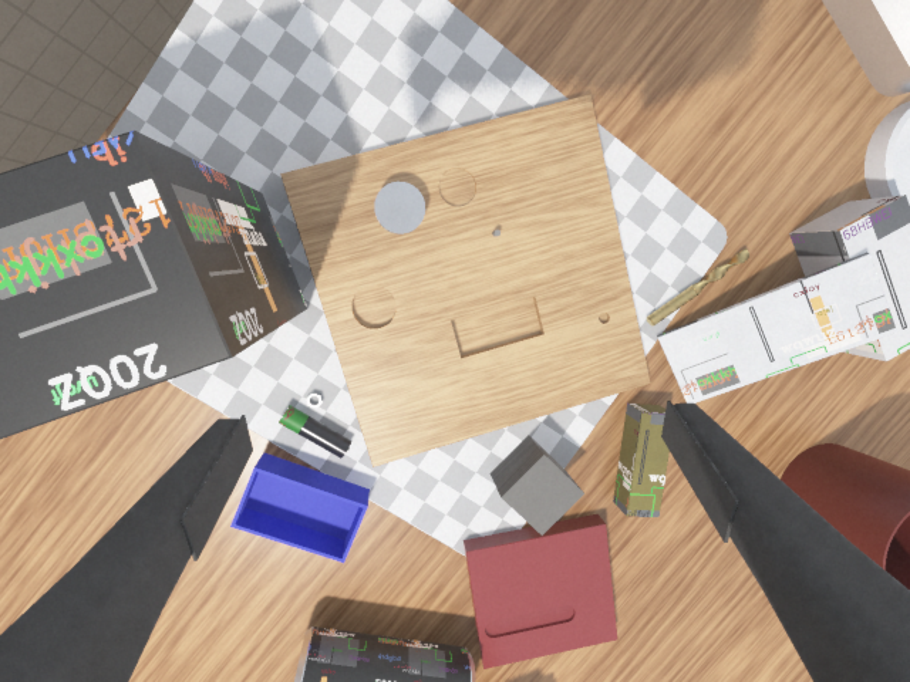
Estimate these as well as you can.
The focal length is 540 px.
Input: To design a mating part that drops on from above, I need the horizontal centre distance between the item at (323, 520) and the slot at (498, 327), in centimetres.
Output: Roughly 18.4 cm
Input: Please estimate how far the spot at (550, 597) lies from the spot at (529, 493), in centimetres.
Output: Roughly 10.1 cm
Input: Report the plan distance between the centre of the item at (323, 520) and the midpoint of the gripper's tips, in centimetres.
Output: Roughly 15.1 cm
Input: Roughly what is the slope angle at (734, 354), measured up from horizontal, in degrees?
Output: Roughly 21 deg
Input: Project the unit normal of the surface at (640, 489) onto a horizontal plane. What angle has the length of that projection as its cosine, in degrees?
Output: Roughly 90 deg
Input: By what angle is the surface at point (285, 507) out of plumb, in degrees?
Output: Roughly 90 deg
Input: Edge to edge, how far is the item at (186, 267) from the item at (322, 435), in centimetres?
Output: Roughly 5.7 cm
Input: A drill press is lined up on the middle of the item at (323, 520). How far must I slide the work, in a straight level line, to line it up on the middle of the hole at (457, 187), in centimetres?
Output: Roughly 24.3 cm
